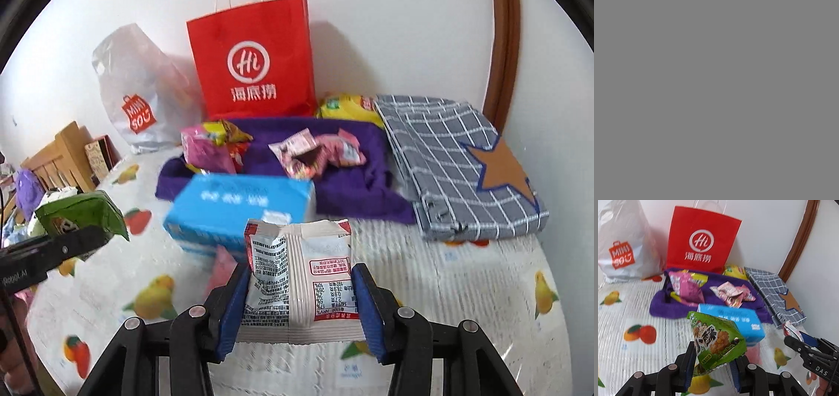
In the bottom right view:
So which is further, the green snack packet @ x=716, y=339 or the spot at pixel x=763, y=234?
The spot at pixel x=763, y=234 lies farther out.
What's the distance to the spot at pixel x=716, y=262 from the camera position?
It's 17.4 inches away.
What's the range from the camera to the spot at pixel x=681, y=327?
The depth is 10.4 inches.
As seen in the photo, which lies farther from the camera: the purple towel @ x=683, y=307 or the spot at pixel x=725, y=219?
The spot at pixel x=725, y=219 is further away.
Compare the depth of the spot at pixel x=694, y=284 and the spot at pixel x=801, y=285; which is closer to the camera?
It's the spot at pixel x=694, y=284.
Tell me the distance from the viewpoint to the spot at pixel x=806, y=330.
About 20.8 inches.
